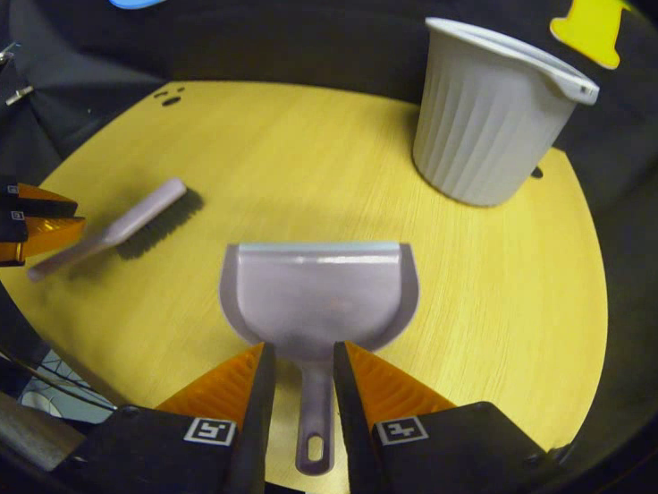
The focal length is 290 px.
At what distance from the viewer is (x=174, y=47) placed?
47.6cm

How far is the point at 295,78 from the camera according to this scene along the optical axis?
54.6 centimetres

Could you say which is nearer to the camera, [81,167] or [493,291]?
[493,291]

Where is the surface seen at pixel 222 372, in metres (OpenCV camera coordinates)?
(-0.049, 0.069, 0.117)

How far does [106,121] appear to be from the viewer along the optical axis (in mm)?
599

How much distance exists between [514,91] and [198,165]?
0.48 meters

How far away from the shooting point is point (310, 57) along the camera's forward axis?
474mm

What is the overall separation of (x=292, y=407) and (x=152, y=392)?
162 mm

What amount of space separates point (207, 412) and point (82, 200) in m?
0.57

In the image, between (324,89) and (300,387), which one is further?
(324,89)

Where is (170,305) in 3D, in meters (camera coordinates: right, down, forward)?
(-0.188, 0.084, 0.301)

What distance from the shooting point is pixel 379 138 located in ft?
1.53

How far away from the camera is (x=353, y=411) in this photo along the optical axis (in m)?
0.09

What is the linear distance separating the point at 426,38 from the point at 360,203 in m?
0.36

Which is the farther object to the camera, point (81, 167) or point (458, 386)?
point (81, 167)

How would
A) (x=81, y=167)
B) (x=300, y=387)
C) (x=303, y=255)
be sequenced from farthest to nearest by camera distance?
(x=81, y=167)
(x=303, y=255)
(x=300, y=387)

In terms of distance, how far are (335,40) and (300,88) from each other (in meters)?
0.20

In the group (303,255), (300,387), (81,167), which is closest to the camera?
(300,387)

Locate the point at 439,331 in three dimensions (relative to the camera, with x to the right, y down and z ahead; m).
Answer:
(0.122, 0.106, 0.287)

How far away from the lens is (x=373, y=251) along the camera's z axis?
30.8 centimetres

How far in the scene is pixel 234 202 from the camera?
0.39 m

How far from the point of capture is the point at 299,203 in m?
0.39

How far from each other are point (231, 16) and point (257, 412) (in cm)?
68.2
